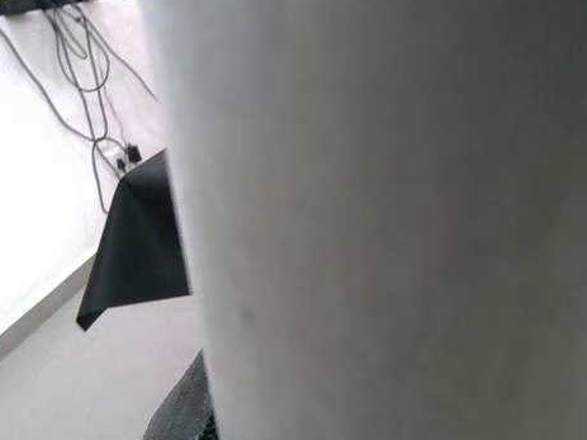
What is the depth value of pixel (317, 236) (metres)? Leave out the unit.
0.047

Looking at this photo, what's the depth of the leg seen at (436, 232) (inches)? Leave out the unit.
1.7

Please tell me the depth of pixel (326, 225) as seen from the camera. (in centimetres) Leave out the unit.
4.6

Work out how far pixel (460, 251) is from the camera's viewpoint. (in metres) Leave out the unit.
0.044

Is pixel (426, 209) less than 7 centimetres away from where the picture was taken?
Yes

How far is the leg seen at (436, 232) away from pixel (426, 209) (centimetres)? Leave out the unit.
0.2

